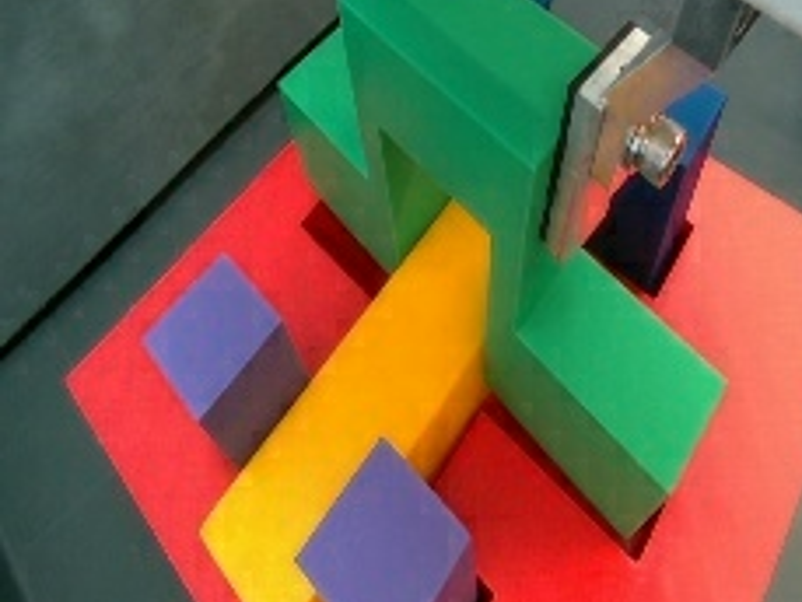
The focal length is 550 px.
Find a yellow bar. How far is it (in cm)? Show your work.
Pixel: (408, 372)
Edges: (306, 389), (436, 471)
Size in pixels = sqrt((436 - 306)**2 + (471 - 389)**2) = 154 px
Physical size ~ 4.8 cm
Depth = focal length * physical size / size in pixels = 550 * 4.8 / 154 = 17.1 cm
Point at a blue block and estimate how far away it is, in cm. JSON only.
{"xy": [390, 561], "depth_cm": 12.8}
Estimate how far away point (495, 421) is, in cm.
20.6
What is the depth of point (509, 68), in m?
0.127
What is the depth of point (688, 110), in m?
0.180
